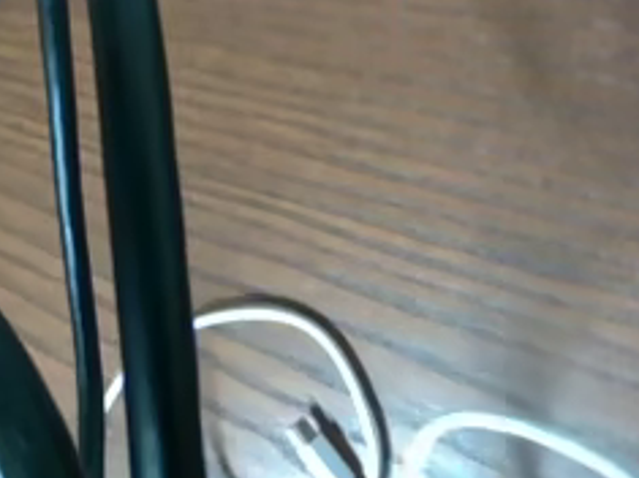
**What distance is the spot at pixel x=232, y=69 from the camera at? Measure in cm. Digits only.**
27.4

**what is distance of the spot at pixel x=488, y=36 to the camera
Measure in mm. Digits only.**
247

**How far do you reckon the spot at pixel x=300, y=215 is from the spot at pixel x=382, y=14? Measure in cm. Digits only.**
6.1

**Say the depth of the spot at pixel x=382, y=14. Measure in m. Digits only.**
0.257

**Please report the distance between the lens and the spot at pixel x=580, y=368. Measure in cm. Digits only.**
24.1

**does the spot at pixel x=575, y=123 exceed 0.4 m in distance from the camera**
No

